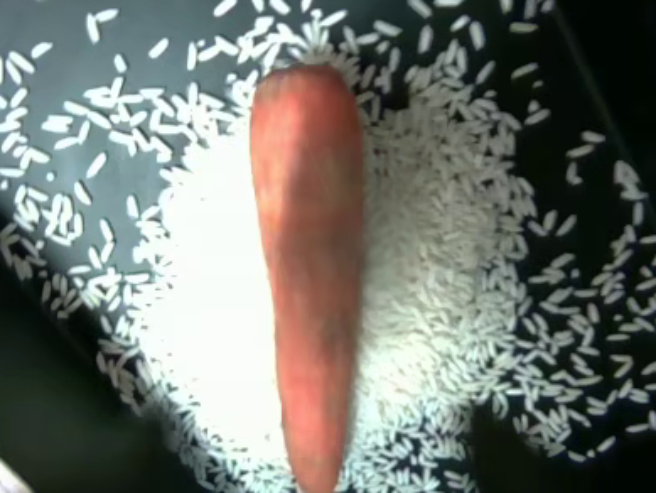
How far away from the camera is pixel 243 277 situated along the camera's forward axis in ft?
0.532

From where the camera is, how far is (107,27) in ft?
0.453

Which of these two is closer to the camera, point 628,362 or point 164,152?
point 164,152

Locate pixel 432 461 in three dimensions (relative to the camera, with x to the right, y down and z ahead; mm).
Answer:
(35, 72, 186)

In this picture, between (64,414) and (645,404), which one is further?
(645,404)

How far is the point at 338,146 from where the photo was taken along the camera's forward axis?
0.133 m

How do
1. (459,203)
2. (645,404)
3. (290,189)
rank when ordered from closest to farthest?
1. (290,189)
2. (459,203)
3. (645,404)

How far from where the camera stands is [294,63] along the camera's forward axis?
0.143m

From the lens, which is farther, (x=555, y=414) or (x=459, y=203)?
(x=555, y=414)

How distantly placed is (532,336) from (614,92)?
0.075 m

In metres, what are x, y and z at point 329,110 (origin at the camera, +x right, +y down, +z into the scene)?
(0.000, -0.032, 0.130)

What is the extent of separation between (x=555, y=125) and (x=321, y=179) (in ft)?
0.225

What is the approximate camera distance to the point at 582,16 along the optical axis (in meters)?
0.142

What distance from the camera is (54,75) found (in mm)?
142

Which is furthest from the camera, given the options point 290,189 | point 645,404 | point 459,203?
point 645,404

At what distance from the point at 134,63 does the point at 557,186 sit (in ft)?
0.398

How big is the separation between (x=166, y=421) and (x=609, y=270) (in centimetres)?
14.6

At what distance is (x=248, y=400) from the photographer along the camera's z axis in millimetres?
176

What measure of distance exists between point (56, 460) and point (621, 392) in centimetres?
17.4

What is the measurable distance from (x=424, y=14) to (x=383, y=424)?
125mm

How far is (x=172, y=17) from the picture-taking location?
5.43 inches

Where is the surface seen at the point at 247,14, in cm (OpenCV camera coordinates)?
(-2.1, -6.0, 13.9)

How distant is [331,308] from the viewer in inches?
5.87
